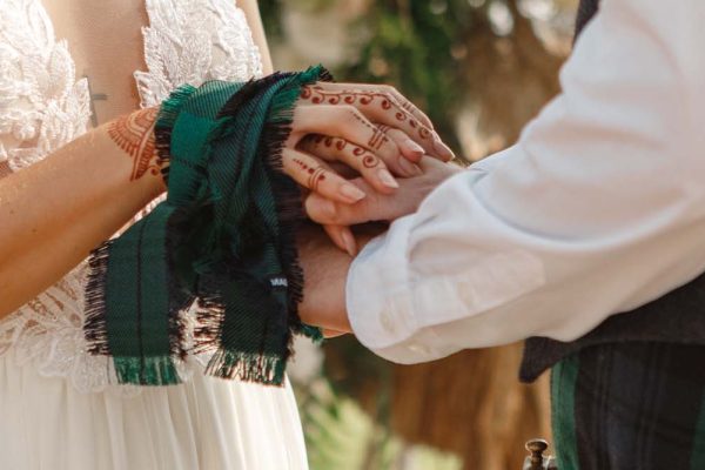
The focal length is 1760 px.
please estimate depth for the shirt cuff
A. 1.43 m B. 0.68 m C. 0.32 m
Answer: A
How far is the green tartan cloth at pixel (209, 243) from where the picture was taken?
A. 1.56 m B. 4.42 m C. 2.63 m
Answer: A
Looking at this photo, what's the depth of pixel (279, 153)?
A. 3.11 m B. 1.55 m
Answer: B
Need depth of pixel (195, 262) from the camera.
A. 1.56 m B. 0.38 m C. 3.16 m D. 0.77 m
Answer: A
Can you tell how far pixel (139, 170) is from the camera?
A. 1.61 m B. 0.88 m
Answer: A
